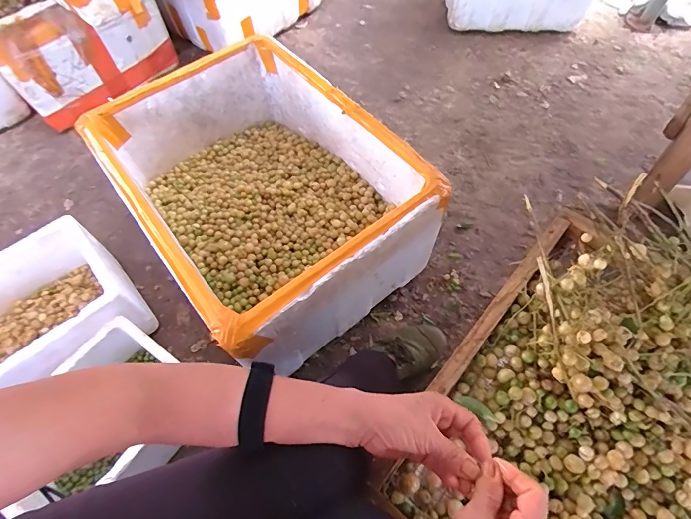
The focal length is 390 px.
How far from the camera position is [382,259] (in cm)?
65.8

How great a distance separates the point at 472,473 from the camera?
344 millimetres

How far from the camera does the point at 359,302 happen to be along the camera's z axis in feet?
2.44

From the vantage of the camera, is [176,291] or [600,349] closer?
[600,349]

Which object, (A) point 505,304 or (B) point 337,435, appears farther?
(A) point 505,304

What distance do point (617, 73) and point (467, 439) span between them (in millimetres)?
1278

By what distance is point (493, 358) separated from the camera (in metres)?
0.47

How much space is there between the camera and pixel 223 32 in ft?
3.68

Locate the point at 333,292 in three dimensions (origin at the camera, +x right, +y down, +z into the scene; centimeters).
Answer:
(-1.8, 5.1, 61.6)

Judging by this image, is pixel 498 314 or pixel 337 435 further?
pixel 498 314

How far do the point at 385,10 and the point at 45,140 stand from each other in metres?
1.12

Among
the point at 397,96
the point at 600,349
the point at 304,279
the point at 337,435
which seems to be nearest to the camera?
the point at 337,435

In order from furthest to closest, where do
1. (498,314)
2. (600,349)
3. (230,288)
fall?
(230,288)
(498,314)
(600,349)

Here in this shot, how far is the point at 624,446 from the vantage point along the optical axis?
41.0cm

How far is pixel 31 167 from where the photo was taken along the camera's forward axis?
102.3 centimetres

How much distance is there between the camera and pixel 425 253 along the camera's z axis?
0.79 meters

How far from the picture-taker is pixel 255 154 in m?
0.90

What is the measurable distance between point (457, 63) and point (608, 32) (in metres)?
0.50

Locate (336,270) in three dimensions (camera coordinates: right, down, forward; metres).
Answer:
(-0.013, 0.016, 0.573)

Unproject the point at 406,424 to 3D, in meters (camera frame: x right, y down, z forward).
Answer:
(0.055, 0.147, 0.349)

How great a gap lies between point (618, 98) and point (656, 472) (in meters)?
1.08

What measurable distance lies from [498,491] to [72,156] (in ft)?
3.86

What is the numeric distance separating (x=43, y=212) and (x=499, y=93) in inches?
49.64
